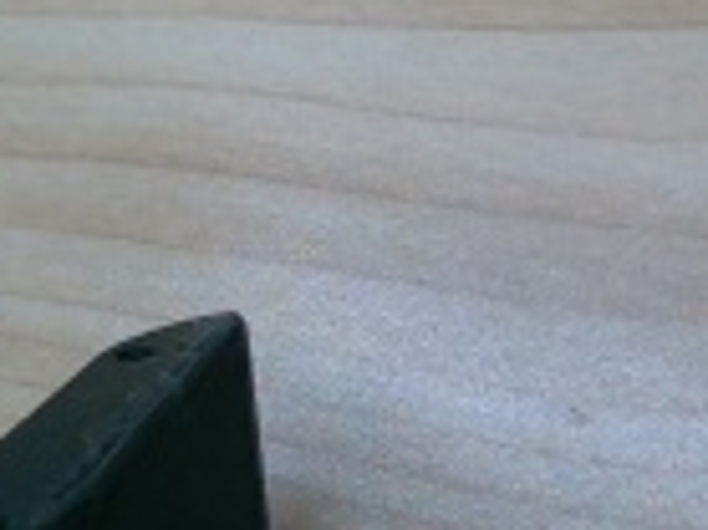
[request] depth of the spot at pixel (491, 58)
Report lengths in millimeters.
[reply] From the viewpoint of this photo, the spot at pixel (491, 58) is 131 mm away.
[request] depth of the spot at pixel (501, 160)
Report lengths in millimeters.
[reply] From the viewpoint of this photo, the spot at pixel (501, 160) is 123 mm away.
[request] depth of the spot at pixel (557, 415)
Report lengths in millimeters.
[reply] From the viewpoint of this photo, the spot at pixel (557, 415) is 106 mm away.
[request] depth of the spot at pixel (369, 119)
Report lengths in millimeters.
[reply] From the viewpoint of this photo, the spot at pixel (369, 119) is 129 mm away.
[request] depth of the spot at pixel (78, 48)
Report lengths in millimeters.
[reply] From the viewpoint of this photo, the spot at pixel (78, 48) is 142 mm away.
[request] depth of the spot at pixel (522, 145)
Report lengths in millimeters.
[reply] From the viewpoint of this photo, the spot at pixel (522, 145) is 124 mm away.
